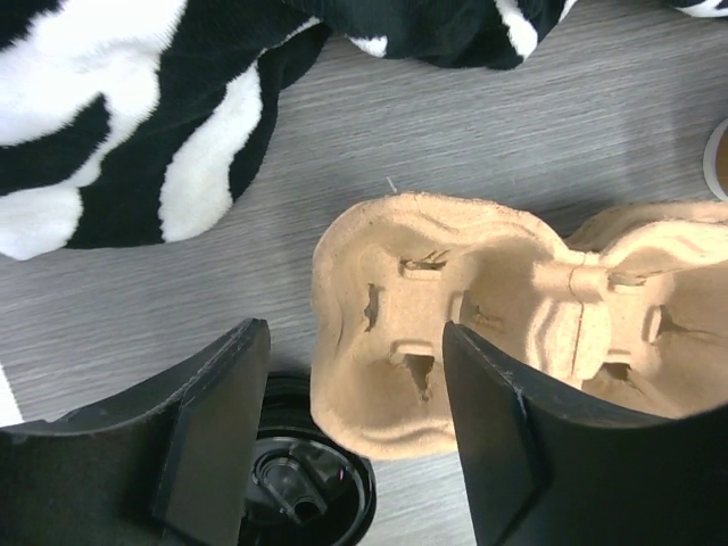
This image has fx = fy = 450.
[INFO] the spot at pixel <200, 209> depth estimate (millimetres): 240
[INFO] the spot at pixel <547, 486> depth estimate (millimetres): 68
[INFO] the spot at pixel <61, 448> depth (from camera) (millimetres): 46
